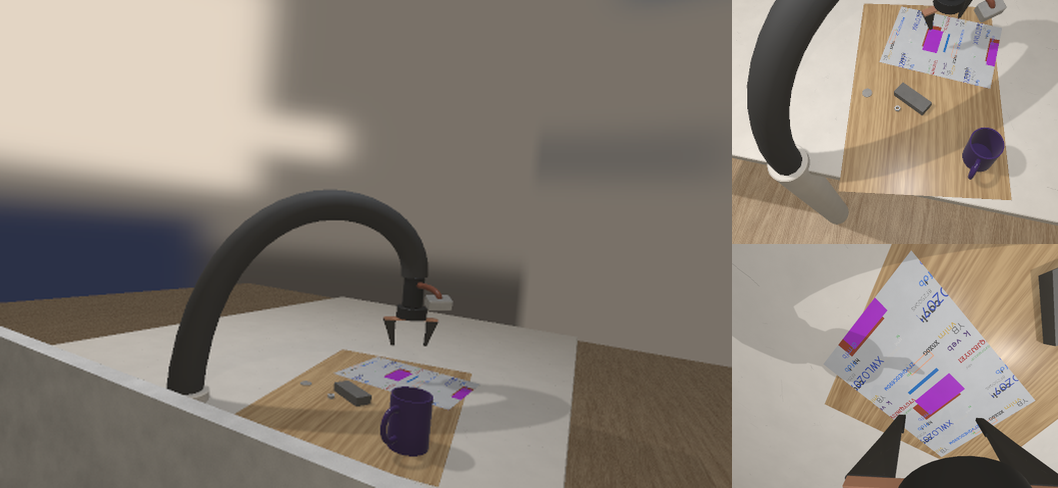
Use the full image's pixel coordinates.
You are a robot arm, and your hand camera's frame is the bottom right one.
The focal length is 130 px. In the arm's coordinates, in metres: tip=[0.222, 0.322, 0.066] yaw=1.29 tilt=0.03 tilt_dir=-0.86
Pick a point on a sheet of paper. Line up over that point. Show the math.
Sheet of paper: pixel (926, 362)
Where the gripper would land: (933, 382)
Error right in the image ≈ -0.013 m
Error up in the image ≈ 0.036 m
Image right, in the arm's axes = (cos(yaw), sin(yaw)) = (cos(1.29), sin(1.29)) = (0.277, 0.961)
Image up, in the arm's axes = (-sin(yaw), cos(yaw)) = (-0.961, 0.277)
Move = error right × image right + error up × image up = -0.013 × (0.277, 0.961) + 0.036 × (-0.961, 0.277) = (-0.038, -0.003) m
Goal = tip + move = (0.222, 0.322) + (-0.038, -0.003) = (0.184, 0.319) m
Length of the move = √((-0.038)² + (-0.003)²) = 0.038 m
Lined up before the move (within 0.02 m)? 0.038 ≥ 0.02, so no
